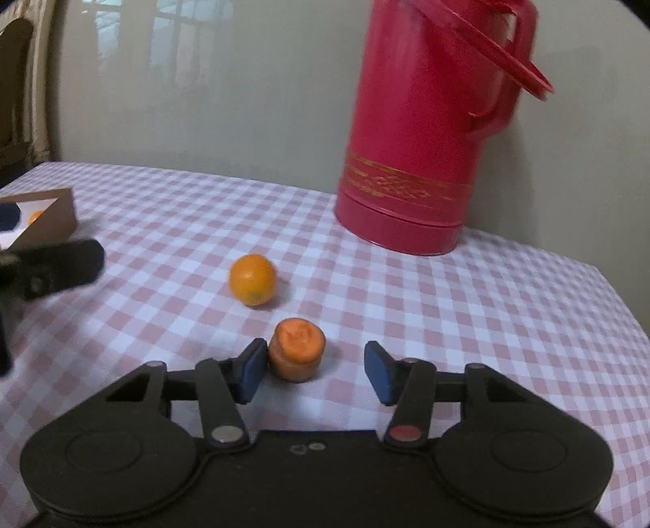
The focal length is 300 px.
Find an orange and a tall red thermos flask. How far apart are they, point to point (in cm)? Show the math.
Orange: at (251, 277), depth: about 19.0 cm
Tall red thermos flask: at (445, 74), depth: about 19.8 cm
Offset across the image: about 22.8 cm
Depth offset = 19.8 - 19.0 = 0.8 cm
Straight-line distance = sqrt(offset across the image^2 + depth offset^2) = sqrt(22.8^2 + 0.8^2) = 22.8 cm
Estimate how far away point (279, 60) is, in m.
0.345
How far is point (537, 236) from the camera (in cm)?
39.2
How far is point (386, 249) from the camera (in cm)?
29.6
